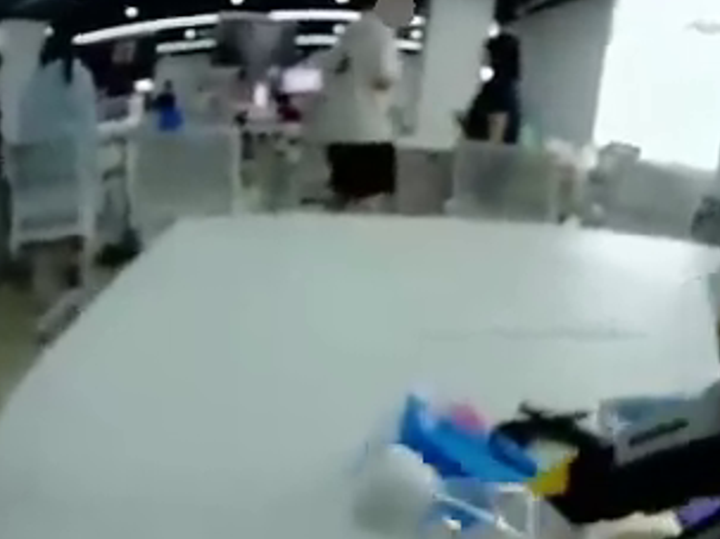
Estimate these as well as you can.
closest between the spot at (362,411) and the spot at (519,203):
The spot at (362,411)
the spot at (234,438) camera distance:
15 inches
the spot at (545,402) depth estimate:
17 inches
depth of the spot at (248,447):
14 inches
